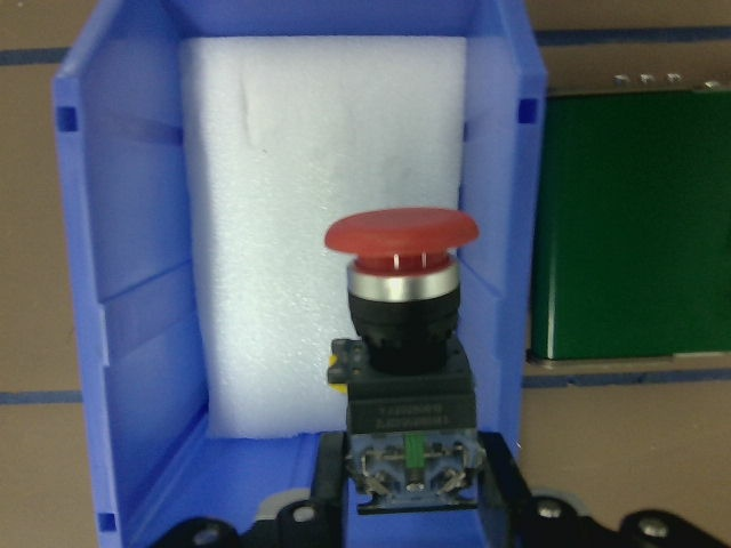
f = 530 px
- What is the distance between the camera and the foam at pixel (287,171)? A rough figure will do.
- ~13 inches
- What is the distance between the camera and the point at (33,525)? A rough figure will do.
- ~16 inches
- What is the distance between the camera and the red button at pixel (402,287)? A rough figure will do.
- ~5 inches
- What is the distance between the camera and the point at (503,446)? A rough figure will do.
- ~5 inches
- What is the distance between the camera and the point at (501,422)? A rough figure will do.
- ~10 inches
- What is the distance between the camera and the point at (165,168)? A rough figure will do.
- ~12 inches
